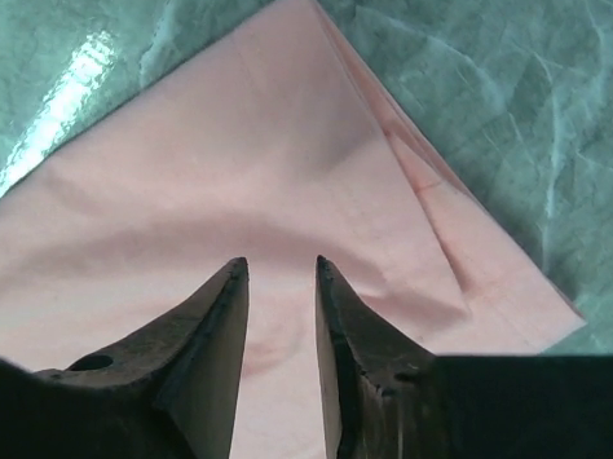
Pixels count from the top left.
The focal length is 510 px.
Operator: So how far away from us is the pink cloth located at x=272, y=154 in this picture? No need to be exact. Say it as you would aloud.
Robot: eighteen centimetres
